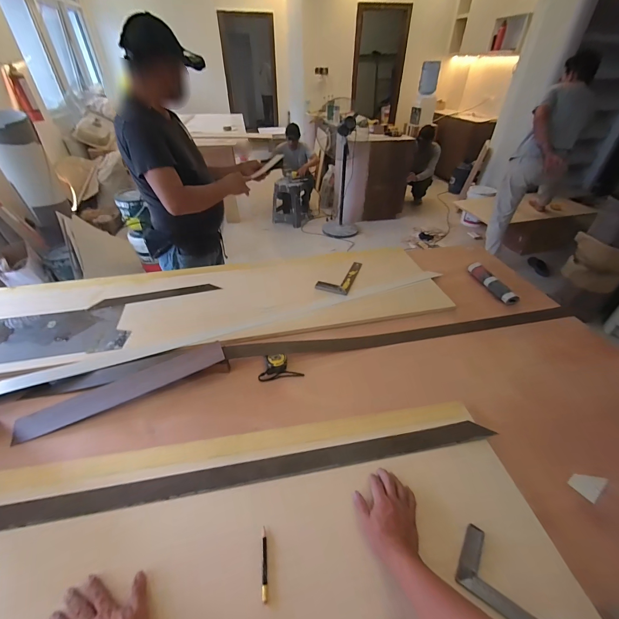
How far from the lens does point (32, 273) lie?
7.217 feet

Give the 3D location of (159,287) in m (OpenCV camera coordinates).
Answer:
(-0.596, -0.089, 1.200)

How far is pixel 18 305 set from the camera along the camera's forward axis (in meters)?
1.101

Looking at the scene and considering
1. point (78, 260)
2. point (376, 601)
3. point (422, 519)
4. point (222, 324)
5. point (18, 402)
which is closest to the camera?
point (376, 601)

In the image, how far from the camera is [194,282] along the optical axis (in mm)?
1227

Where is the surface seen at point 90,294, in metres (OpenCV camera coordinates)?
(-0.828, -0.058, 1.144)

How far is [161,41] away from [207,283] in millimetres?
902

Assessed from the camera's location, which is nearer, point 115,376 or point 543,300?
point 115,376

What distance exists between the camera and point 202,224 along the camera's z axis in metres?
1.429

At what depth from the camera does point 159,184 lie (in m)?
1.092

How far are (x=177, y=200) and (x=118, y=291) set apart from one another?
416 mm

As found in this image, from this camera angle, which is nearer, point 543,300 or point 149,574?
point 149,574

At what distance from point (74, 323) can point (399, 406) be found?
1.069 meters

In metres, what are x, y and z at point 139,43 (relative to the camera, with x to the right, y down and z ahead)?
(-0.609, -0.954, 1.085)

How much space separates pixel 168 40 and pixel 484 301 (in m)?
1.538

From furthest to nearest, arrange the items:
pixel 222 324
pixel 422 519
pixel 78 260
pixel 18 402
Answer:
pixel 78 260, pixel 222 324, pixel 18 402, pixel 422 519

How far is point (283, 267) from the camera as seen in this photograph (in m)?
1.288

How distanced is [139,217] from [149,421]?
192.5 centimetres

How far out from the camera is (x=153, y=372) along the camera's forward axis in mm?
852

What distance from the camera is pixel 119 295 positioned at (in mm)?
1137

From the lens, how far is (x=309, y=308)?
112.7cm

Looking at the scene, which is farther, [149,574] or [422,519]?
[422,519]

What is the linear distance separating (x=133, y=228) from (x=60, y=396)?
70.43 inches
